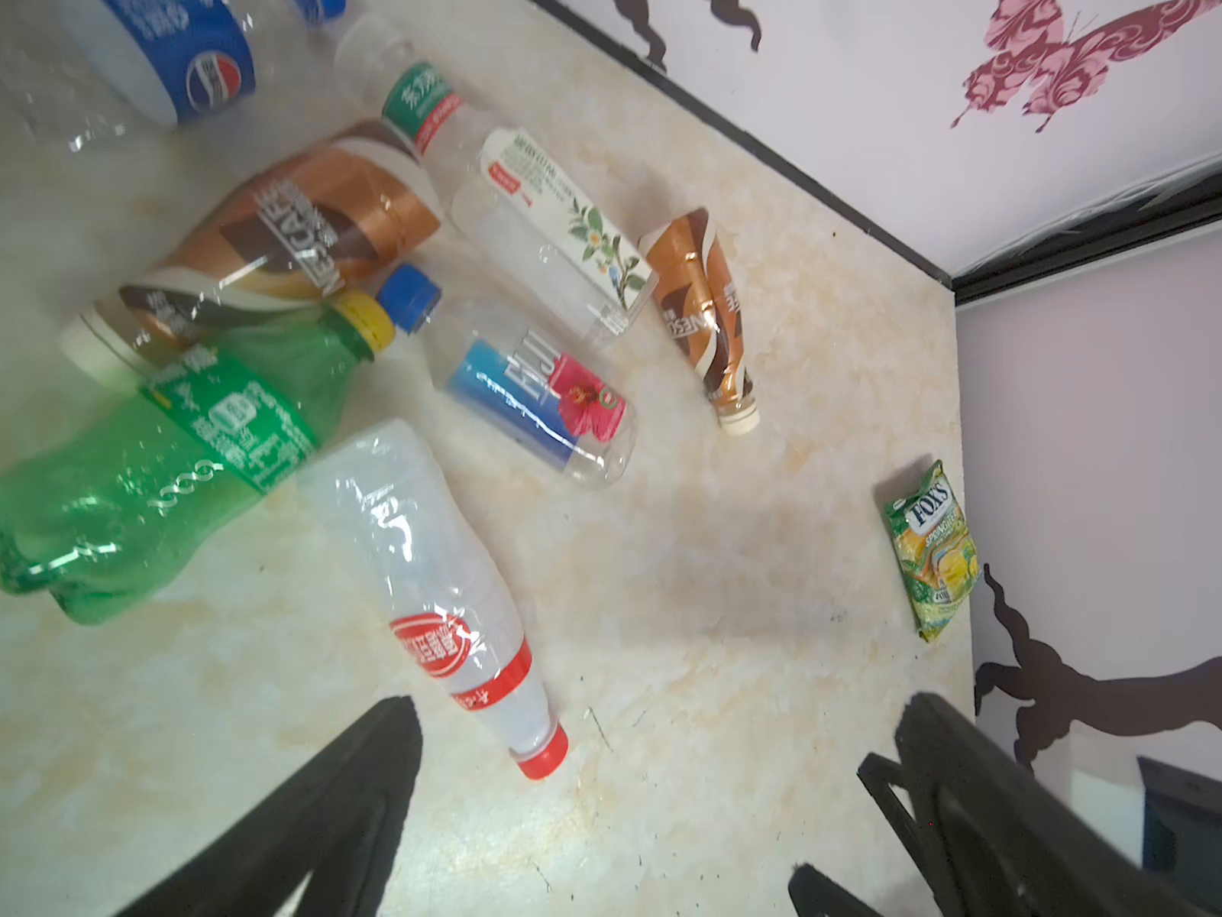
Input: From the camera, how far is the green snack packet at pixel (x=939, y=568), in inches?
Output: I'd estimate 22.0 in.
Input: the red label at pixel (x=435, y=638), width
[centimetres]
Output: About 2.9 cm, judging by the image.
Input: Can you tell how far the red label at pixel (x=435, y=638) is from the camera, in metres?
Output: 0.248 m from the camera.
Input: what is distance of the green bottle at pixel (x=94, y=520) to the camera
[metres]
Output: That's 0.186 m.
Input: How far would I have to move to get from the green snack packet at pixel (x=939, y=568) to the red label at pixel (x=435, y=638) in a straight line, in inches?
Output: I get 20.6 in.
